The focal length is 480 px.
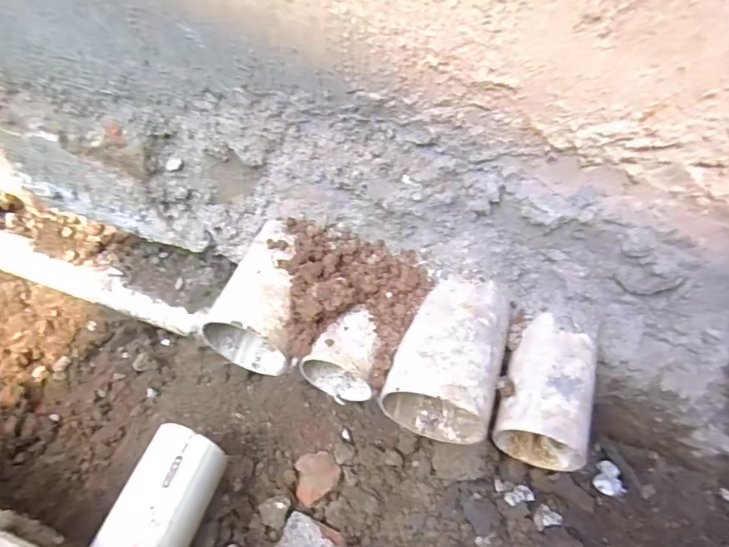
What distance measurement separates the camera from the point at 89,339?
3.305 ft

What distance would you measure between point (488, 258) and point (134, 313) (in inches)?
28.72

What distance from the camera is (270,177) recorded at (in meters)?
0.626

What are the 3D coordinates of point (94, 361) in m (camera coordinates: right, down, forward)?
(-0.560, 0.183, 0.985)

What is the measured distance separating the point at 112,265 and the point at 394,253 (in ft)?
2.213

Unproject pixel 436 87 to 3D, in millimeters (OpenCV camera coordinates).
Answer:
(70, -182, 476)

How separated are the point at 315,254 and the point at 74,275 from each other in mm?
681

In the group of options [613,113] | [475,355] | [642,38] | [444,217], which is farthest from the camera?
[444,217]

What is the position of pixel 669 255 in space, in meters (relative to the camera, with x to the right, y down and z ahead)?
(0.313, -0.018, 0.506)

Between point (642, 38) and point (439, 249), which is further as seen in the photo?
point (439, 249)

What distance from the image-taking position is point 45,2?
0.552 m

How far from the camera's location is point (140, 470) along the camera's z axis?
2.190 feet

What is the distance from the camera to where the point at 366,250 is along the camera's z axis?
0.601 metres

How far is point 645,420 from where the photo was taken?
2.136 ft

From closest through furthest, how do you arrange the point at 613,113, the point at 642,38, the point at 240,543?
the point at 642,38 → the point at 613,113 → the point at 240,543

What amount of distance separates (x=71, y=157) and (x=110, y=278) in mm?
339

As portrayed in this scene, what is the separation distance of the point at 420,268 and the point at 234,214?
11.14 inches

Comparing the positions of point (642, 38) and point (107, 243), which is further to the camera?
point (107, 243)

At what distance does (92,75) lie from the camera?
2.027 feet

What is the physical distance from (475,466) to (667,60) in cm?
51.5

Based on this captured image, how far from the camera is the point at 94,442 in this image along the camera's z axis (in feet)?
2.812

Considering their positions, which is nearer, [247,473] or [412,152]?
[412,152]

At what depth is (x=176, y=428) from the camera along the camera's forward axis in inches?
27.33
